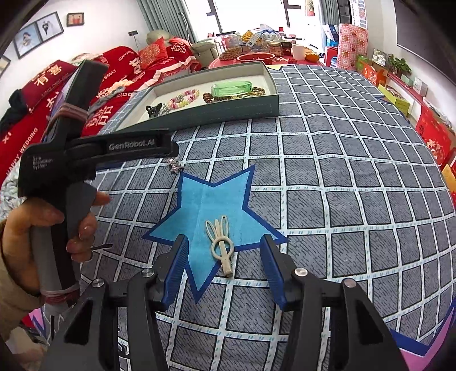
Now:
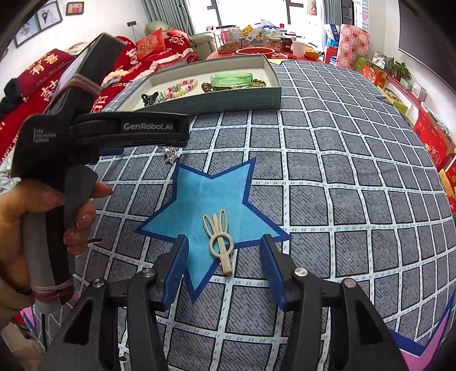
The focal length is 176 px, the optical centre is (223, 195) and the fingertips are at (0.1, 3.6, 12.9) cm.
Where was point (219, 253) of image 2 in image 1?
[220, 256]
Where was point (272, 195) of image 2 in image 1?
[270, 200]
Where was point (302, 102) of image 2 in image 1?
[301, 107]
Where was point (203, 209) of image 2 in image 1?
[205, 215]
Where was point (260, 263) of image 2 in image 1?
[258, 264]
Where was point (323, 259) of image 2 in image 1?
[319, 260]
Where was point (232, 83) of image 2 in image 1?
[232, 92]
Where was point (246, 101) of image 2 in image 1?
[246, 110]
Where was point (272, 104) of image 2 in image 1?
[271, 112]
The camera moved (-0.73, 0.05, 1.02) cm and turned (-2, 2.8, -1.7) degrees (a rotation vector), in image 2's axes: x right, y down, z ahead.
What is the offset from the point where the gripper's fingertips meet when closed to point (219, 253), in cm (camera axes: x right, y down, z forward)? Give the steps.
In image 1: (220, 256)
Lens distortion: small
With the camera's turn undone = (220, 256) rotated by (2, -2.8, 1.7) degrees = (210, 249)
Disparity in x = 210 - 219 = -9 px, too small to triangulate
Estimated depth: about 12.7 cm
Right of the camera: about -0.3 cm
Down from the camera: about 4.4 cm
Offset = (right, down, depth) - fingertips = (-0.3, 4.4, 12.7) - (0.1, 3.6, 12.9) = (-0.4, 0.8, -0.2) cm
Would closing now pinch that exact spot? yes
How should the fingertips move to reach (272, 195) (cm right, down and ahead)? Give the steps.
In image 1: (270, 200)
Lens distortion: small
With the camera's turn undone = (270, 200) rotated by (2, -2.8, 1.7) degrees = (261, 195)
Disparity in x = 261 - 272 = -11 px
Pixels from centre = 261 - 223 = 38 px
Depth = (focal length * move right - pixels from centre * move ahead) / disparity = (176 * (-0.73) - 38 * 1.02) / (-11) = (-128.48 - 38.76) / (-11) = -167.24 / (-11) = 15.2 cm
Right of the camera: about 4.4 cm
Down from the camera: about 0.0 cm
Offset = (right, down, depth) - fingertips = (4.4, 0.0, 15.2) - (0.1, 3.6, 12.9) = (4.3, -3.6, 2.3) cm
Would closing now pinch that exact spot? no
